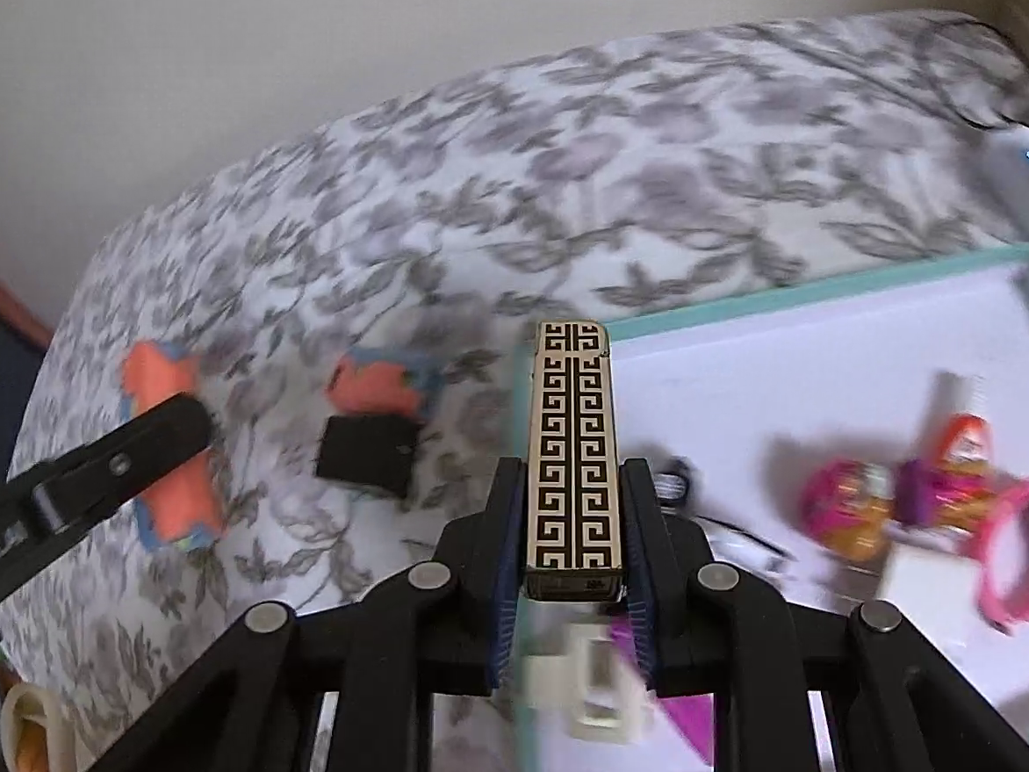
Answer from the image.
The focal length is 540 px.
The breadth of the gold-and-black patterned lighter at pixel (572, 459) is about 2.0 cm.
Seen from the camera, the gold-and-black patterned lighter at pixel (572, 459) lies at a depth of 11.8 cm.
